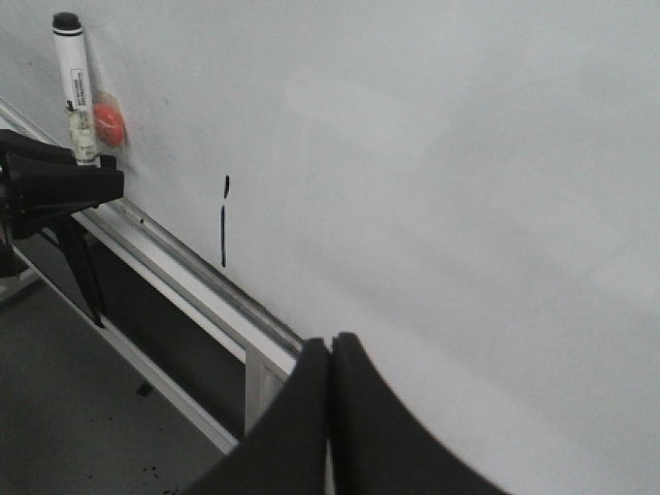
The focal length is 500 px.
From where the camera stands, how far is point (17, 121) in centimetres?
47.2

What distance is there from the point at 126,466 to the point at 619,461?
1.101 m

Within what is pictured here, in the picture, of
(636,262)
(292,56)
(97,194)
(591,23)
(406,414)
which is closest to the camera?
(406,414)

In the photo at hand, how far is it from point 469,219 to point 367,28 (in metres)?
0.081

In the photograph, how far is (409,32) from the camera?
171mm

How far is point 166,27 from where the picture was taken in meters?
0.253

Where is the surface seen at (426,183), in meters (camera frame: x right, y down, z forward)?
(0.037, -0.021, 0.202)

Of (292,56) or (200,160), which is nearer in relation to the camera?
(292,56)

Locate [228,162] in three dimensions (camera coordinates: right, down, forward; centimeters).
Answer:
(-5.9, -4.1, 28.2)

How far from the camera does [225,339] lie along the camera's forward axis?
1.467 ft

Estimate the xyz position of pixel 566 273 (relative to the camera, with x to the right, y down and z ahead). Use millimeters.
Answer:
(85, 14, 186)

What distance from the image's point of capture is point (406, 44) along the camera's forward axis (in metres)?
0.174

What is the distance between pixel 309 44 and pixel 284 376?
26.6 centimetres

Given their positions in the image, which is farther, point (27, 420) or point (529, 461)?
point (27, 420)

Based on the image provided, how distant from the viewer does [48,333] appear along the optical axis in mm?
1252

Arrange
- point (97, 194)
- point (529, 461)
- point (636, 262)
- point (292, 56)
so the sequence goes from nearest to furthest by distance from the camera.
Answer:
point (636, 262)
point (292, 56)
point (529, 461)
point (97, 194)

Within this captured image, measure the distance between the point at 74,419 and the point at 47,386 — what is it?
0.110 m

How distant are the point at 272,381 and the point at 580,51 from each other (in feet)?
1.197

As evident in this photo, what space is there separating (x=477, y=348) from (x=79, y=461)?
1114 mm

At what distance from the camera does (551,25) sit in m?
0.142

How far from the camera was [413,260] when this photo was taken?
9.08 inches

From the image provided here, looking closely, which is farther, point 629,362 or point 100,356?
point 100,356

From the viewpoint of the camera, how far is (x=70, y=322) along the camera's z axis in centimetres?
127.9
